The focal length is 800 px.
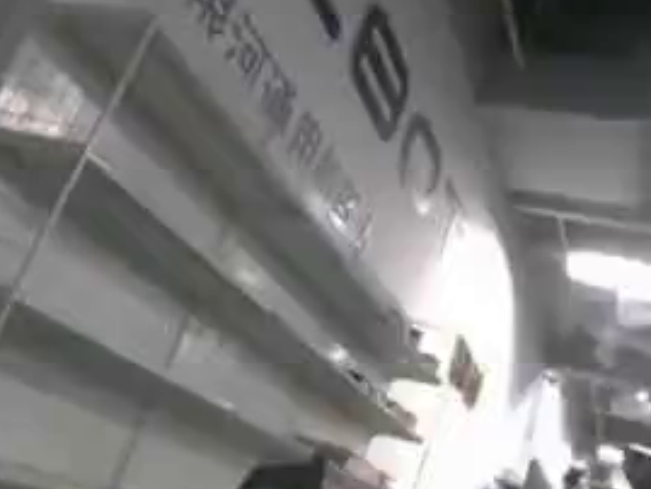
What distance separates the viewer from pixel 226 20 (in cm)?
270.0

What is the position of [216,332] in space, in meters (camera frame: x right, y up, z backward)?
(-0.395, -0.333, -3.086)

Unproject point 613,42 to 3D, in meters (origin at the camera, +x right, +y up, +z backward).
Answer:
(1.879, 1.320, -5.070)

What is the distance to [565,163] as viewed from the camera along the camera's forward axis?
18.082 feet

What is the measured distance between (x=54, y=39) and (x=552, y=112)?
11.906 ft

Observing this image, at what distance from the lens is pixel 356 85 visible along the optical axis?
3.598m

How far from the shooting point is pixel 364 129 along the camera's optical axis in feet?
12.338

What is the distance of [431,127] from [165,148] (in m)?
2.335

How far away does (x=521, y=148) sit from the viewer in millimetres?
5522

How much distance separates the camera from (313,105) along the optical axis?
3.297m

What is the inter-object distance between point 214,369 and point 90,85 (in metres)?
1.321

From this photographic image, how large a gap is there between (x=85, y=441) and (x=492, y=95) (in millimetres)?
3545

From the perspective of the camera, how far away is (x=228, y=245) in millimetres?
2936

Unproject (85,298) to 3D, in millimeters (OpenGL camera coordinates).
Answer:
(-684, -161, -2452)

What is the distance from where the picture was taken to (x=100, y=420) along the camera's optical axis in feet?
8.554

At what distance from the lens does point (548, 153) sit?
545.3cm
